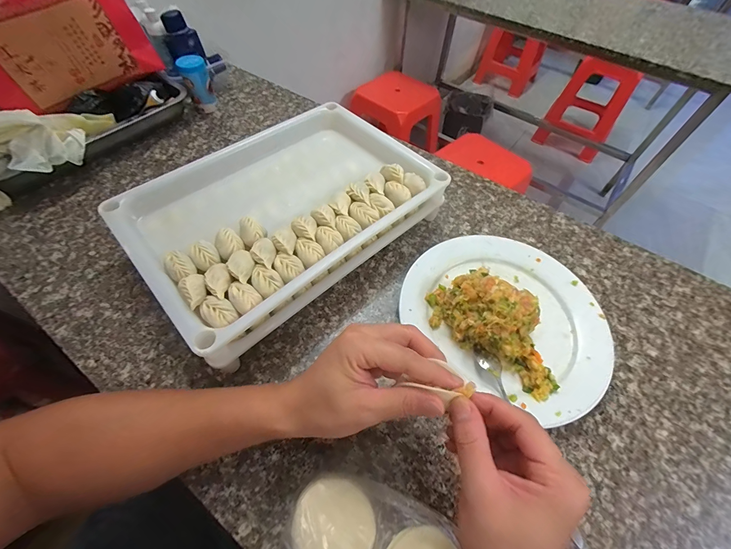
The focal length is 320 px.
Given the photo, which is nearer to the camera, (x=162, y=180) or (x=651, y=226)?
(x=162, y=180)

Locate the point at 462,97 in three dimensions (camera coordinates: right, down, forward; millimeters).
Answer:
(506, -918, 1654)

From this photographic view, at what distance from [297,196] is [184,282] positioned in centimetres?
19.6

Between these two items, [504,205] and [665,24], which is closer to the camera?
[504,205]

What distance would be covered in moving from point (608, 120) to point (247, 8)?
5.905ft

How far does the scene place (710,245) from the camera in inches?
56.97

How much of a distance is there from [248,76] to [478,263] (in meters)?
0.68

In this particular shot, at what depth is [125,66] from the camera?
56.4 cm

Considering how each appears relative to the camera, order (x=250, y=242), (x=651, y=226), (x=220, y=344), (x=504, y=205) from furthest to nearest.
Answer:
(x=651, y=226)
(x=504, y=205)
(x=250, y=242)
(x=220, y=344)

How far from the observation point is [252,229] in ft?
1.26

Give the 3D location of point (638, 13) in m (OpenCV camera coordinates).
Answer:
(0.925, -0.886, 1.079)

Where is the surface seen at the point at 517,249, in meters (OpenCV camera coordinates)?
(0.215, -0.035, 0.450)

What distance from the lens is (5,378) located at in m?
0.60

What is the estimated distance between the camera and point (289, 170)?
483mm

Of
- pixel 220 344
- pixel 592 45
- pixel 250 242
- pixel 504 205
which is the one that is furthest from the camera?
pixel 592 45

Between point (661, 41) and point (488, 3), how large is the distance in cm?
53.5

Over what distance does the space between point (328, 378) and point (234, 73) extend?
2.582 ft

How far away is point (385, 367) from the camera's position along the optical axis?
9.91 inches

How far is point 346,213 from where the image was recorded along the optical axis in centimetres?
40.3

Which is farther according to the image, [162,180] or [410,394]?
[162,180]

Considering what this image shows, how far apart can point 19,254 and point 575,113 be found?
2.52 meters

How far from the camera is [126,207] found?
1.323 ft

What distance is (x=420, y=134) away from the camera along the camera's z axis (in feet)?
5.21
